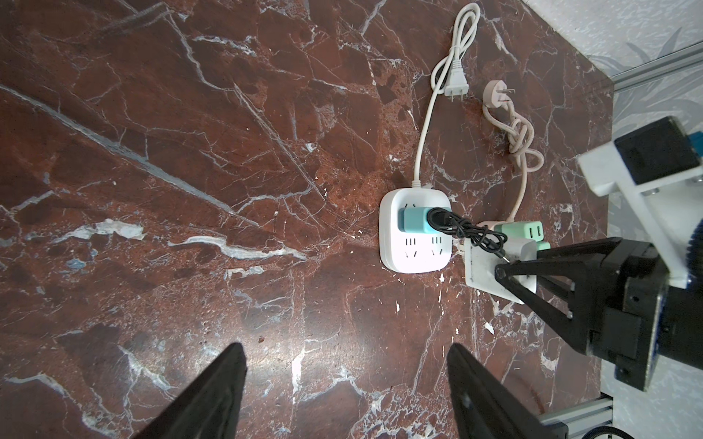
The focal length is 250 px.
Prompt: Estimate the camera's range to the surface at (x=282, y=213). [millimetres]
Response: Roughly 264 millimetres

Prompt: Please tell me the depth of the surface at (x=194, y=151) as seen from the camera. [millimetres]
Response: Roughly 231 millimetres

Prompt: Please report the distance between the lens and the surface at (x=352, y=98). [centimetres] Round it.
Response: Roughly 30 centimetres

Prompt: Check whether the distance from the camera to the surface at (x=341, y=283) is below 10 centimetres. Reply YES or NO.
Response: NO

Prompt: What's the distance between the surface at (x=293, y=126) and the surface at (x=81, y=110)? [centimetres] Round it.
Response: Roughly 17 centimetres

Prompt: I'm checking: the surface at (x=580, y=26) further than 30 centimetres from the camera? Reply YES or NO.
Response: YES

